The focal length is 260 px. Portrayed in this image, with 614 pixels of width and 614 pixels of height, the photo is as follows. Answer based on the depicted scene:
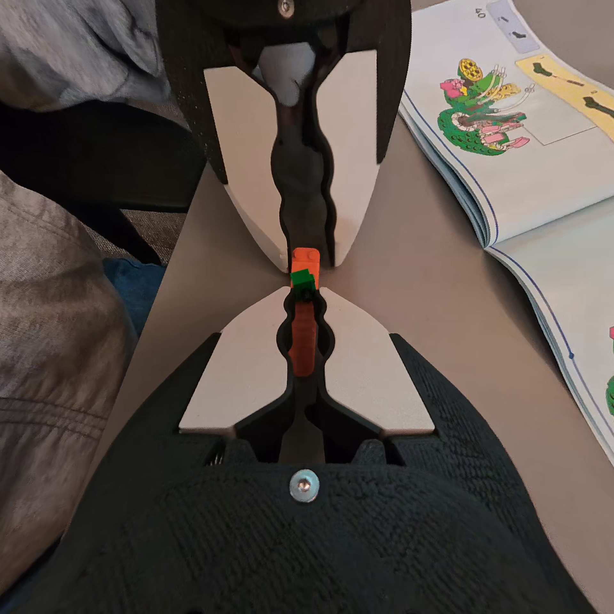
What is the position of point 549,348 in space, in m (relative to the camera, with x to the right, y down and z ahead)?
(0.139, 0.024, 0.148)

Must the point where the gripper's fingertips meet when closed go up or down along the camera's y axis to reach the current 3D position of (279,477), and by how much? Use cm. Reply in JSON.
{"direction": "down", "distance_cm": 4.2}

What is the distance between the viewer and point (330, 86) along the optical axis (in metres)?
0.106

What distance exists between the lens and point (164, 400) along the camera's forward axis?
71mm

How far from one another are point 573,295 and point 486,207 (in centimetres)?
6.8

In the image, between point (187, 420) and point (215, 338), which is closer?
point (187, 420)

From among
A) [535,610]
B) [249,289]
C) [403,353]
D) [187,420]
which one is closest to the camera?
[535,610]

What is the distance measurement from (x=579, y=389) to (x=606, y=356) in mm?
24

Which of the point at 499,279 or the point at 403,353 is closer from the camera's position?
the point at 403,353

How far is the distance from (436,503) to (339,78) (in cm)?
14.1

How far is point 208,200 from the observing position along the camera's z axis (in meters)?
0.168

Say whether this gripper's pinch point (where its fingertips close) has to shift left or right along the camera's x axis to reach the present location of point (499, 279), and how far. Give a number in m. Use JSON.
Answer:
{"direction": "right", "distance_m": 0.118}

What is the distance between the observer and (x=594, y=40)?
200 millimetres

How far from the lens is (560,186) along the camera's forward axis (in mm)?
156

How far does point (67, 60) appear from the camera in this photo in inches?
6.78

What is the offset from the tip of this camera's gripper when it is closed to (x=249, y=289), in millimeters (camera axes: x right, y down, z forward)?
(-34, -2, 10)

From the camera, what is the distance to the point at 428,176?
0.173 meters

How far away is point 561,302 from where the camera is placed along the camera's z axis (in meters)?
0.143

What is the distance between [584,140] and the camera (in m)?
0.160

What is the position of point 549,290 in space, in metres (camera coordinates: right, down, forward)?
(0.135, -0.009, 0.143)

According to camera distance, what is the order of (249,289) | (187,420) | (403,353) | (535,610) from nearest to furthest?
(535,610) < (187,420) < (403,353) < (249,289)

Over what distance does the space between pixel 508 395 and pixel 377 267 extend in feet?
0.331

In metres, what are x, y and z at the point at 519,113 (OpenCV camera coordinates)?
(0.143, -0.130, 0.172)

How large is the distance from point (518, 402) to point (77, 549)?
0.184 meters

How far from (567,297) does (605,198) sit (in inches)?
3.19

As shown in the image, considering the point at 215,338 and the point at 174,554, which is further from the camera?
the point at 215,338

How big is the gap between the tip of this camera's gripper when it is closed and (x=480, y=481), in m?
0.107
